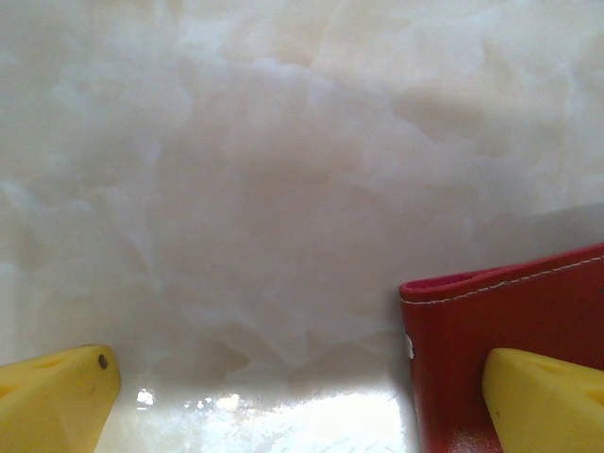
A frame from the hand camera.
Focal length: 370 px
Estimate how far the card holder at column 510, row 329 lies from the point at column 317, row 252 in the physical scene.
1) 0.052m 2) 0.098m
1)
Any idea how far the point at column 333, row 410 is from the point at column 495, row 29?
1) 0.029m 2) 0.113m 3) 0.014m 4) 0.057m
2)
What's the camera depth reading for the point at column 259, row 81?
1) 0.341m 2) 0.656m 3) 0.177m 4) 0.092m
4)
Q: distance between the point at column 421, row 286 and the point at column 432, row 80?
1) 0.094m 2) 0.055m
2)
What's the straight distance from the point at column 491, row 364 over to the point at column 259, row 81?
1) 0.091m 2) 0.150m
1)
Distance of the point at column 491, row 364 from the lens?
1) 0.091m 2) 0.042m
1)
